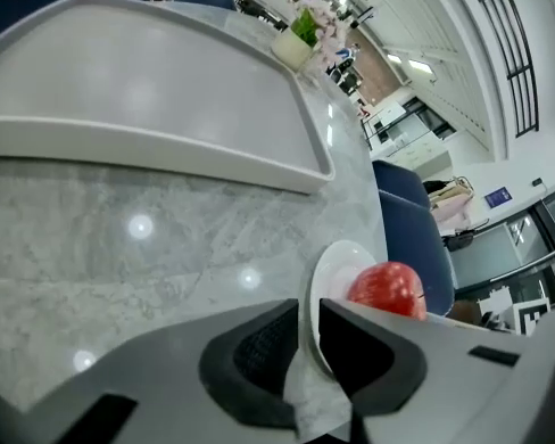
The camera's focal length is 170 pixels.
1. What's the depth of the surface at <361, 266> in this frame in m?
Roughly 0.20 m.
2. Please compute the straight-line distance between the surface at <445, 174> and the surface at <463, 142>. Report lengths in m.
Roughly 1.03 m.
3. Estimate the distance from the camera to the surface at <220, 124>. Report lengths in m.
Roughly 0.15 m.
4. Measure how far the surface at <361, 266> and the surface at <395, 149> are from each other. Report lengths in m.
Roughly 5.08 m.
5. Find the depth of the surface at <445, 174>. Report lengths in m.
Roughly 2.56 m.
